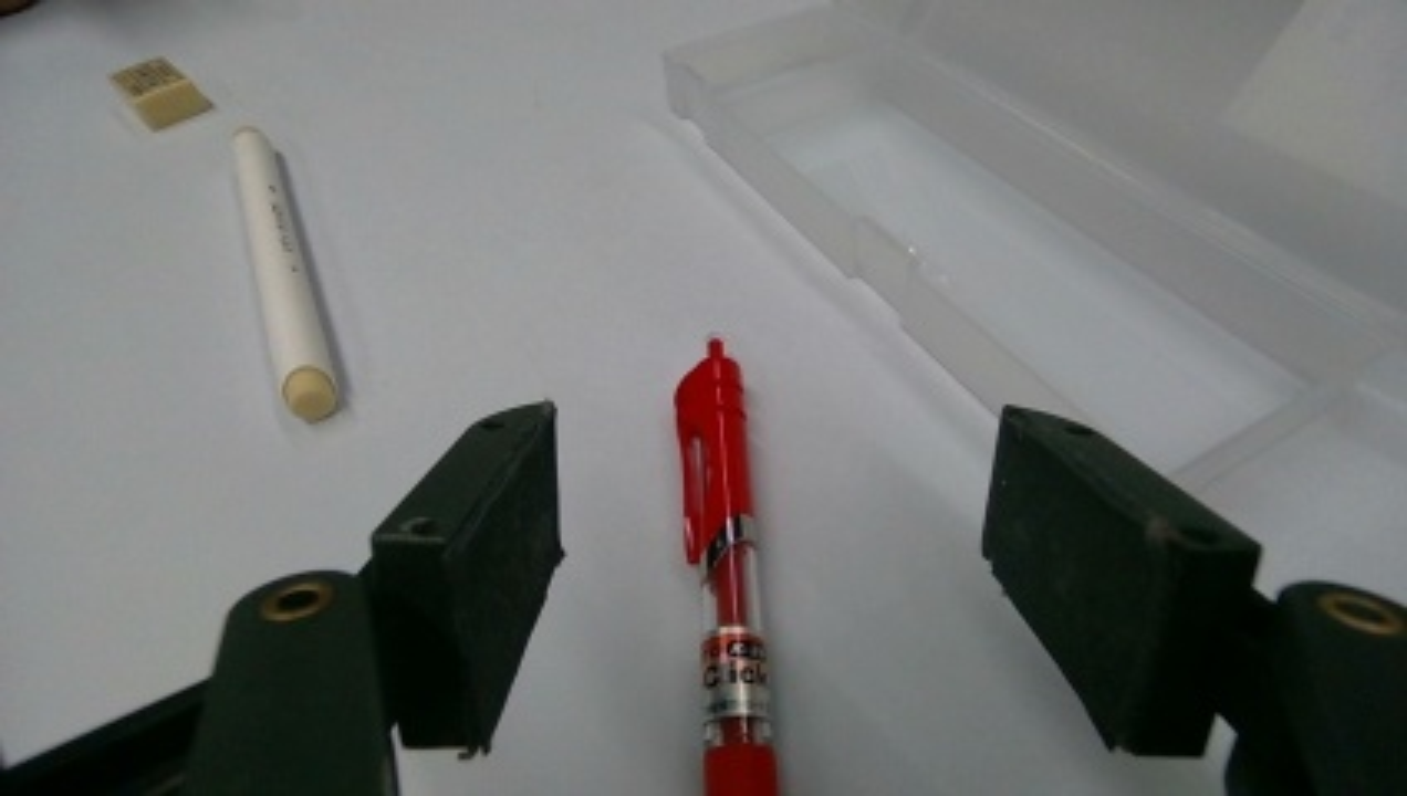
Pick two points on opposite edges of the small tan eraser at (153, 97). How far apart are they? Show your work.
Real size ≈ 2.0 cm
Edges: (138, 109), (180, 77)
Apparent size = √((180 - 138)² + (109 - 77)²) = 53 px
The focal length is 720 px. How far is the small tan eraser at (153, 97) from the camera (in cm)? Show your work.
Depth = focal length · real size / apparent size = 720 · 2.0 / 53 = 27.2 cm
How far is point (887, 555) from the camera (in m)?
0.147
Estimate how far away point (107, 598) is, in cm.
15.1
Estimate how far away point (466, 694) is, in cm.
7.0
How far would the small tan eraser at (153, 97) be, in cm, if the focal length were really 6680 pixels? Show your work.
Depth = focal length · real size / apparent size = 6680 · 2.0 / 53 = 252.1 cm
